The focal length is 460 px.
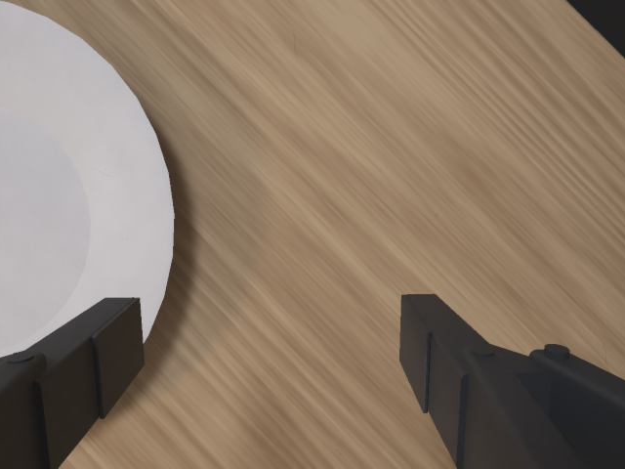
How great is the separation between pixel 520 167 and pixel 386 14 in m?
0.100

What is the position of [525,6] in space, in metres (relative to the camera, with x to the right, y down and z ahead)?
(0.104, -0.111, 0.226)

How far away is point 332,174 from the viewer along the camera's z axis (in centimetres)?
22.8

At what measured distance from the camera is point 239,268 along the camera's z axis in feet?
0.752

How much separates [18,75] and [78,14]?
1.69 inches

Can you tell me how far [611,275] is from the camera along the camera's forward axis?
8.77 inches

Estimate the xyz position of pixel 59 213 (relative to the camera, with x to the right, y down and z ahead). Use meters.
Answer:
(-0.124, -0.010, 0.229)

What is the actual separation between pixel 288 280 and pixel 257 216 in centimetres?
3.5

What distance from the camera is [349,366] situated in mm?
227

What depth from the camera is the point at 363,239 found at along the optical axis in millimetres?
227

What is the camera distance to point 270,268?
22.9cm

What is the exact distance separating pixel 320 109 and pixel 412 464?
0.179 meters

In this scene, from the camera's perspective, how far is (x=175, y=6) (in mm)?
232

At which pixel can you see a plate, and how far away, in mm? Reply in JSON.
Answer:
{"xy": [20, 183], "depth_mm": 230}

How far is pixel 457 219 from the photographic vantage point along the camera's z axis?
22.6cm
